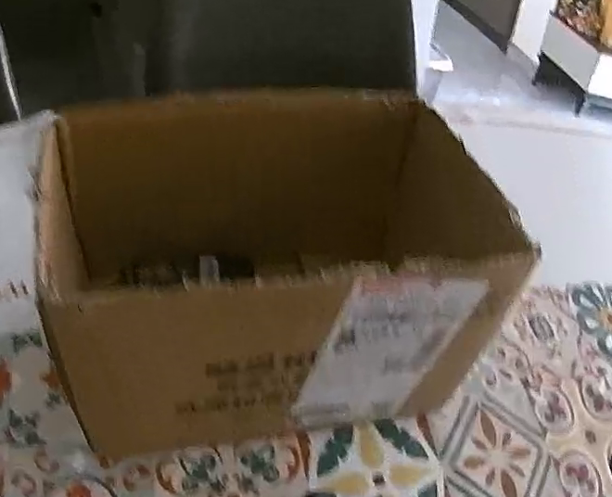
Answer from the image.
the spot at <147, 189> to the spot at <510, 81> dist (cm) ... 268.5
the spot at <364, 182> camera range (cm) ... 40.2
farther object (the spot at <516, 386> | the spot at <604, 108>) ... spot at <604, 108>
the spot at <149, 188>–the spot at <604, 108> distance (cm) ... 279.9
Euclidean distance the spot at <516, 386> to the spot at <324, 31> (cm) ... 56.1
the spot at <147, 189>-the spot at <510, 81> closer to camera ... spot at <147, 189>
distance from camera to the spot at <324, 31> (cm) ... 77.4
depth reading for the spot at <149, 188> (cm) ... 35.6
